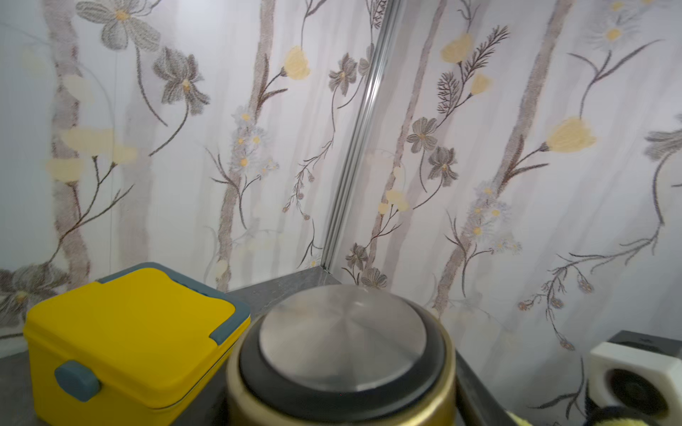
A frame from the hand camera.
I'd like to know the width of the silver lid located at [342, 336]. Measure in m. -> ~0.051m.
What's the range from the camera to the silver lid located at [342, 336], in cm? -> ~7.2cm.
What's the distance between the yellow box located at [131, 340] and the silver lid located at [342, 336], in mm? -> ~333mm.
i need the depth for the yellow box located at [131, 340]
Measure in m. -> ~0.272m.
